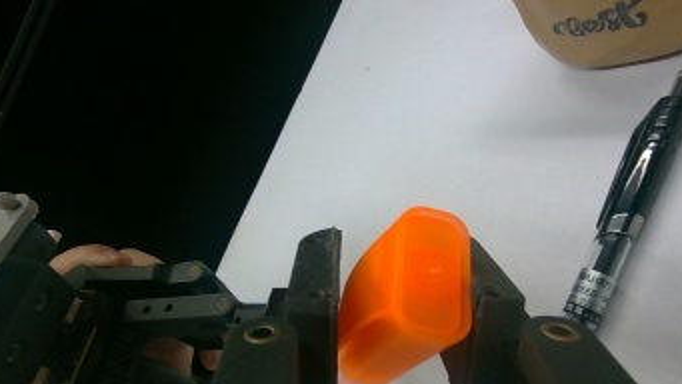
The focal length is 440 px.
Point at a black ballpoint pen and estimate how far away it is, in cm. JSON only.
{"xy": [653, 145], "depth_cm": 14.6}
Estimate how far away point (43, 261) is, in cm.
17.3
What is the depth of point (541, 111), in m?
0.203
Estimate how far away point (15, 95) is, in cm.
86.6
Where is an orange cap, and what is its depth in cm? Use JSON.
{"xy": [407, 321], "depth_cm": 7.4}
